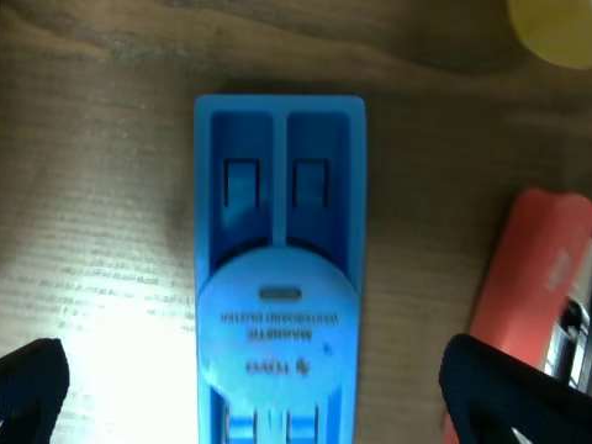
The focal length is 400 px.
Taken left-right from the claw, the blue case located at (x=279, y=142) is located 1 cm right.
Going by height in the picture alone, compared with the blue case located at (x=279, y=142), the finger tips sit lower.
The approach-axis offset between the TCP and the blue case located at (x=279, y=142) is 5 cm.
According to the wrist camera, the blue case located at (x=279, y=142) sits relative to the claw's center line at 4 cm up.
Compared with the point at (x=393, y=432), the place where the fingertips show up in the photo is higher.
